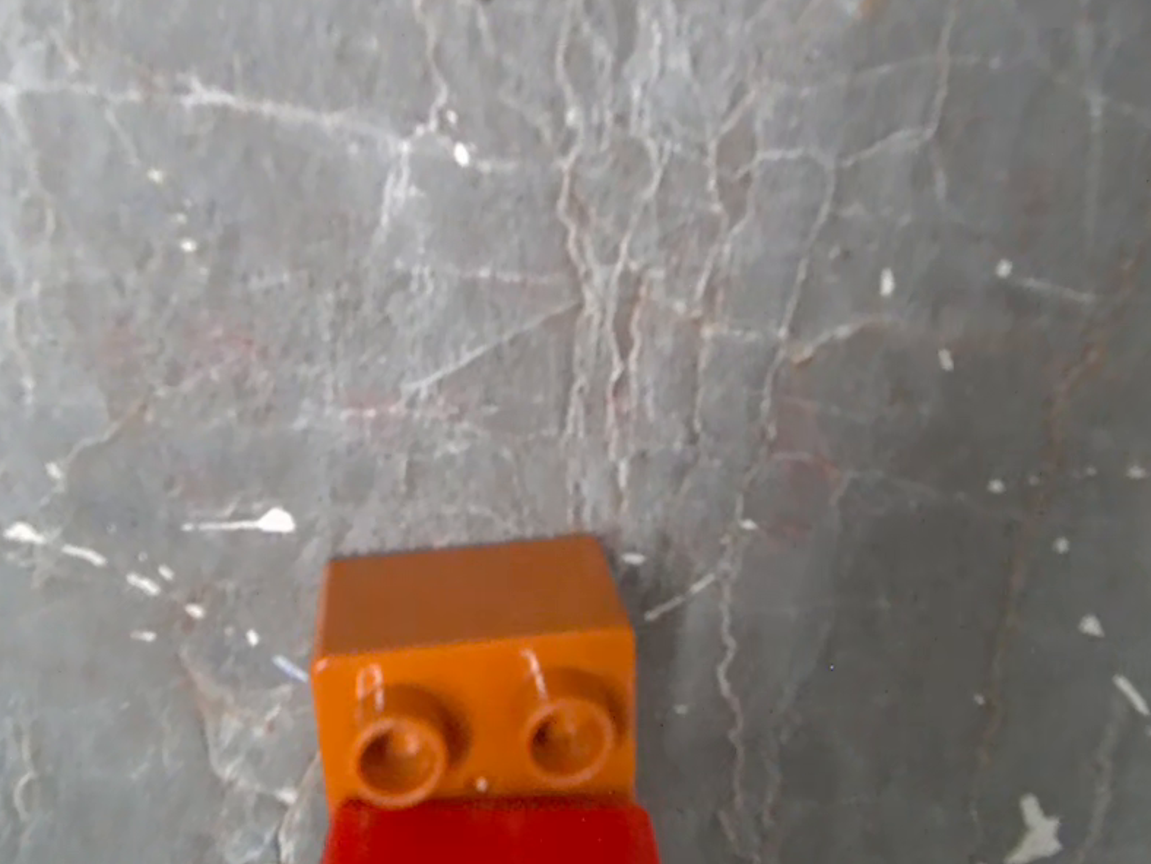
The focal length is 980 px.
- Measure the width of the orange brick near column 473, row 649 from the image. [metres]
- 0.031 metres
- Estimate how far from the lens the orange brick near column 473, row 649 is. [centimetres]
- 9.5 centimetres
